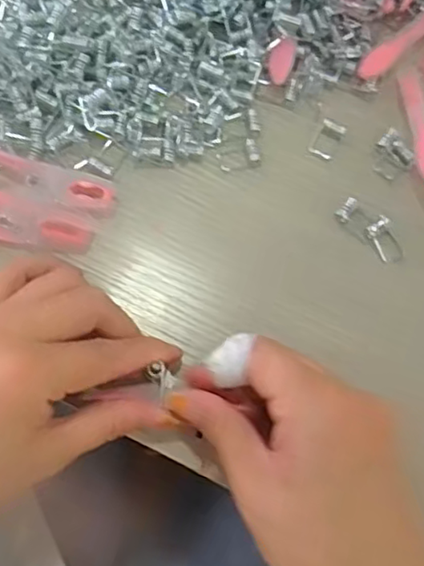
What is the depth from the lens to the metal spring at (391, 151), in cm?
34.8
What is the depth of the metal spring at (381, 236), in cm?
33.1
